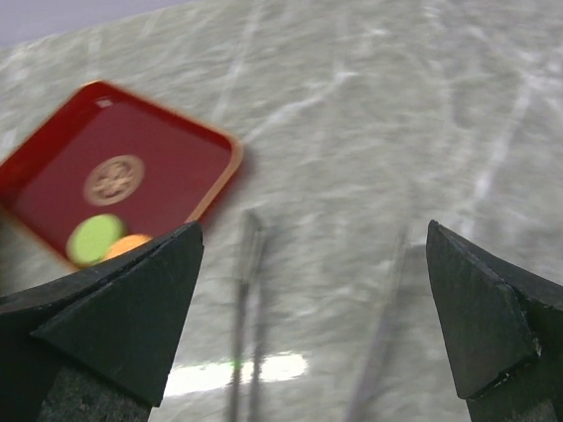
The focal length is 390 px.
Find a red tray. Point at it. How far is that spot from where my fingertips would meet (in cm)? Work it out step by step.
Where the fingertips would meet: pixel (311, 234), depth: about 14.9 cm
Red tray: pixel (113, 152), depth: about 39.7 cm
Ahead = object depth - fingertip depth = 39.7 - 14.9 = 24.8 cm
Right of the fingertips: about -21.1 cm
Down from the fingertips: about -5.2 cm
Straight-line distance = sqrt(ahead^2 + right^2 + down^2) = sqrt(24.8^2 + (-21.1)^2 + (-5.2)^2) = 33.0 cm
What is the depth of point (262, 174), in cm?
35.1
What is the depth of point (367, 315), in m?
0.273
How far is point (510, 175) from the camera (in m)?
0.306
